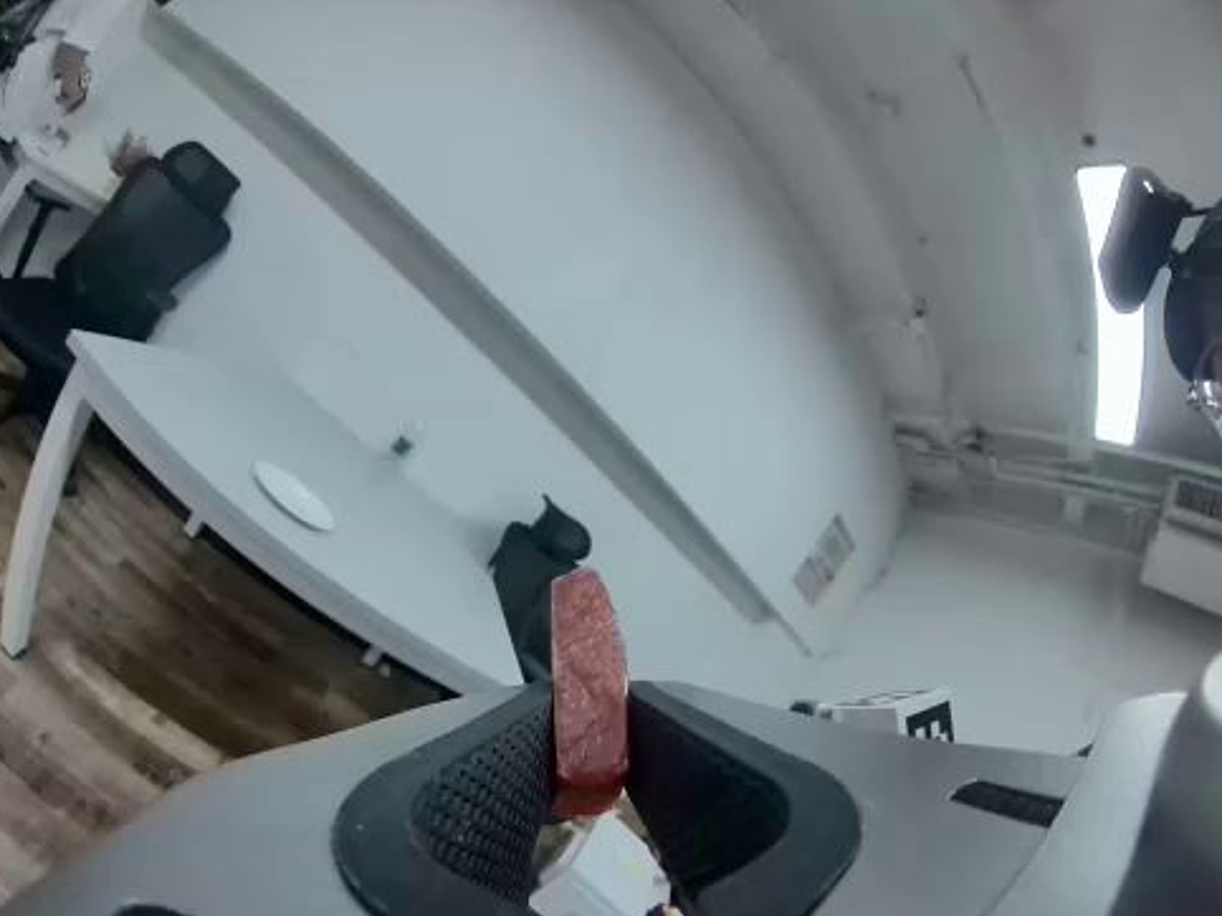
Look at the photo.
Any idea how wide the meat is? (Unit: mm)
around 21mm
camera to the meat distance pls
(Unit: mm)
around 101mm
